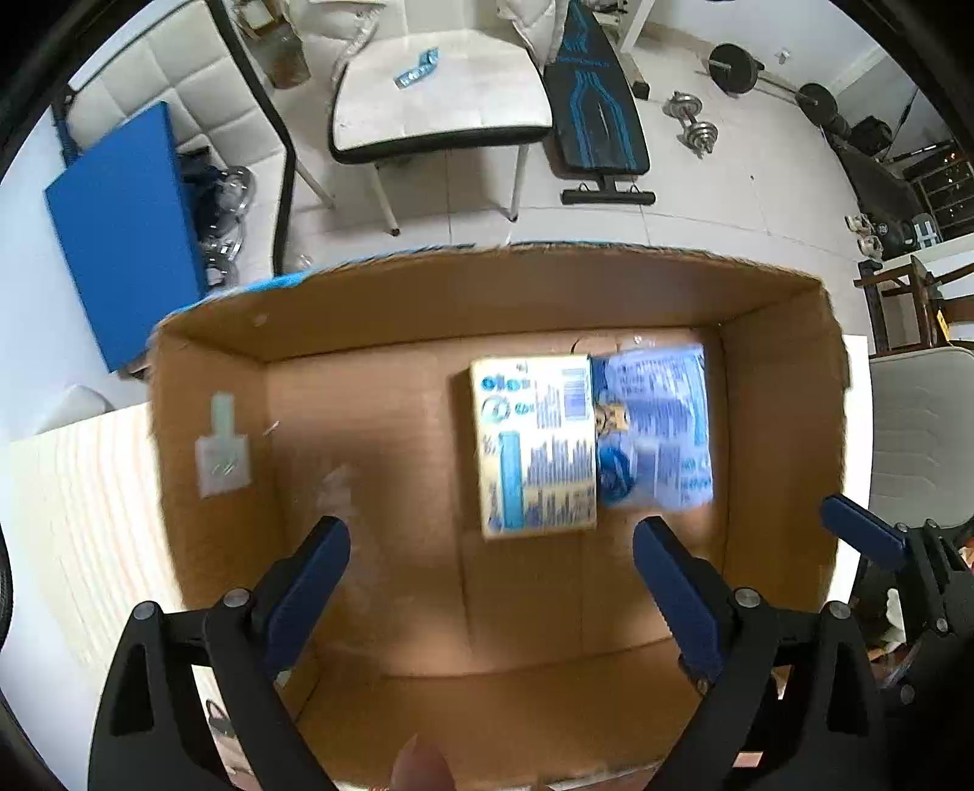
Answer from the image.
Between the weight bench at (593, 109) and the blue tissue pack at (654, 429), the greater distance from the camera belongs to the weight bench.
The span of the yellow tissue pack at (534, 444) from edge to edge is 61 millimeters.
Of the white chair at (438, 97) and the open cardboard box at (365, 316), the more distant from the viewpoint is the white chair.
